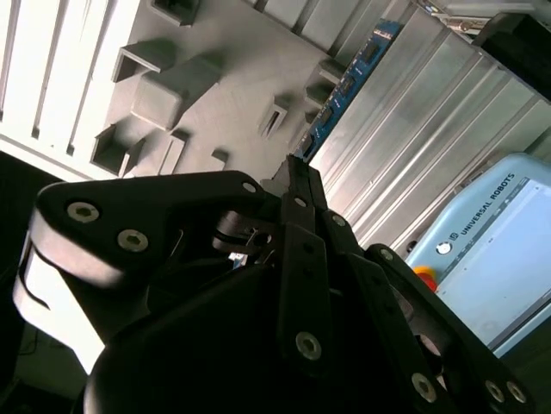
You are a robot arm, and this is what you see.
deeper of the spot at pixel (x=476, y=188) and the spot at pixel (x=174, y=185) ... the spot at pixel (x=476, y=188)
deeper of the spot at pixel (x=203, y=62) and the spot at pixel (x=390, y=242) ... the spot at pixel (x=390, y=242)
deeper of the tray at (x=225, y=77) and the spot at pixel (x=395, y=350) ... the tray at (x=225, y=77)
